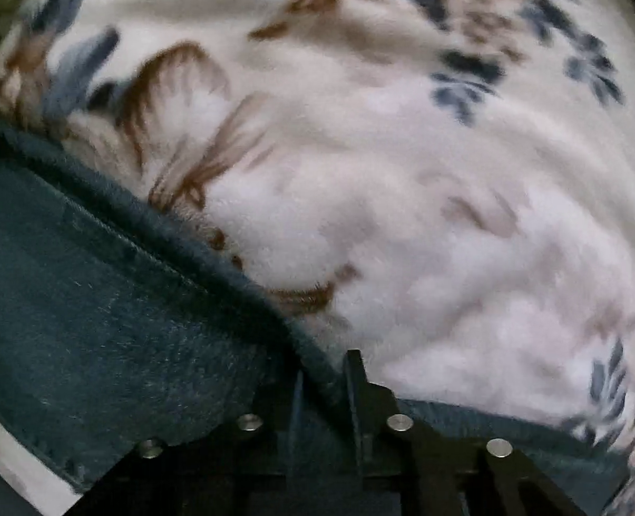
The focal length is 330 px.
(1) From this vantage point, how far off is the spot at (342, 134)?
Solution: about 0.128 m
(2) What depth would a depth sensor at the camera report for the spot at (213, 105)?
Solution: about 0.125 m
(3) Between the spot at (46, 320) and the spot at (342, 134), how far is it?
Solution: about 0.156 m
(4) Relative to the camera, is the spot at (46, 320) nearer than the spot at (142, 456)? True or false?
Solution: false
